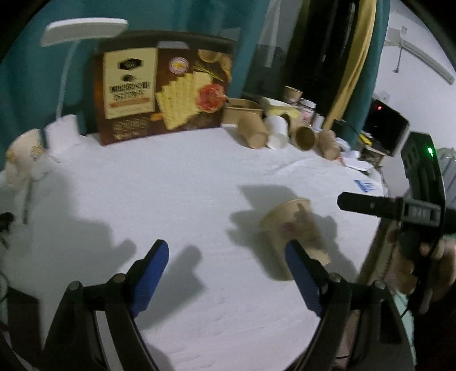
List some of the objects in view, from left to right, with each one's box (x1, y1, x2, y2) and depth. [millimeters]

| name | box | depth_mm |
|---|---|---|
| brown cracker box | [94, 31, 234, 145] | 289 |
| brown paper cup | [238, 112, 269, 149] | 400 |
| beige paper cup | [260, 198, 331, 280] | 187 |
| white paper cup | [264, 116, 288, 150] | 417 |
| beige paper cup | [283, 86, 303, 104] | 588 |
| brown paper cup | [291, 126, 318, 151] | 466 |
| white plastic jar | [298, 99, 316, 126] | 594 |
| white paper cup | [312, 114, 325, 129] | 566 |
| beige paper cup | [319, 130, 340, 160] | 445 |

